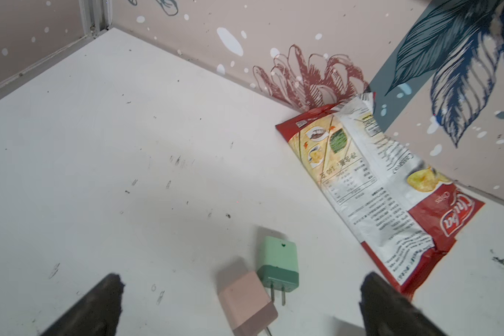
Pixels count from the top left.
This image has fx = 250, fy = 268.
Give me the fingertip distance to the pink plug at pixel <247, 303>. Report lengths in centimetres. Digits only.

16.6

